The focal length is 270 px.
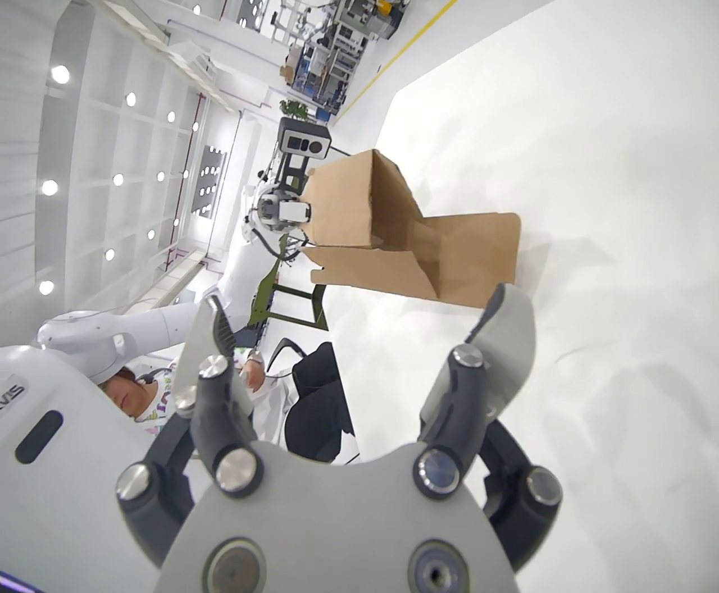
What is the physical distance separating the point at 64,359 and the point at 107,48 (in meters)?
5.31

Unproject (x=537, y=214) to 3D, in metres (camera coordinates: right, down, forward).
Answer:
(0.152, -0.054, 0.217)

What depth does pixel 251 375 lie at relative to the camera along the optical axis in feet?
3.02

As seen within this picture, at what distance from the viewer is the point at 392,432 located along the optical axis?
13.17 inches

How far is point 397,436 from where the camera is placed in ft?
1.05

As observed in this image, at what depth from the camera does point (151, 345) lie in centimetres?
51.8

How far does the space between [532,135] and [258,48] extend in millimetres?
5322

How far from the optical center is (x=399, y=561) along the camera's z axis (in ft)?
0.15

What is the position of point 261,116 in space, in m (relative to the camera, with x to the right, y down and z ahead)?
(-1.857, -3.231, 5.210)

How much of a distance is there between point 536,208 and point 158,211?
7.03m

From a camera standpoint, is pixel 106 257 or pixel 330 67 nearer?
pixel 330 67

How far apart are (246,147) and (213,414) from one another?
20.748 ft

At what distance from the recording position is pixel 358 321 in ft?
1.74

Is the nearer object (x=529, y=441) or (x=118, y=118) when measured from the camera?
(x=529, y=441)

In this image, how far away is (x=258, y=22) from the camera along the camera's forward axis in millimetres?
4197

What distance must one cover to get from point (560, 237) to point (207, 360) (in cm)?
23.7

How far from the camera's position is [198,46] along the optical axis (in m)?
3.73

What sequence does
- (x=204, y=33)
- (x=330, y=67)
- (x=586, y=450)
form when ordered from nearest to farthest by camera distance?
1. (x=586, y=450)
2. (x=330, y=67)
3. (x=204, y=33)

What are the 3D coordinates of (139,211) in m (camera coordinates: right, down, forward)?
(-4.231, -1.328, 5.050)

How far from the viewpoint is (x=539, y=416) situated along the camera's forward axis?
0.17 meters

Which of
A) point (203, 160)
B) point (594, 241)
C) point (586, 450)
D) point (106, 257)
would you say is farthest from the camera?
point (203, 160)

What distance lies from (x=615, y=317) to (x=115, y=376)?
1.14 m

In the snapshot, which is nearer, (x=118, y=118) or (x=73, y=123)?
(x=73, y=123)
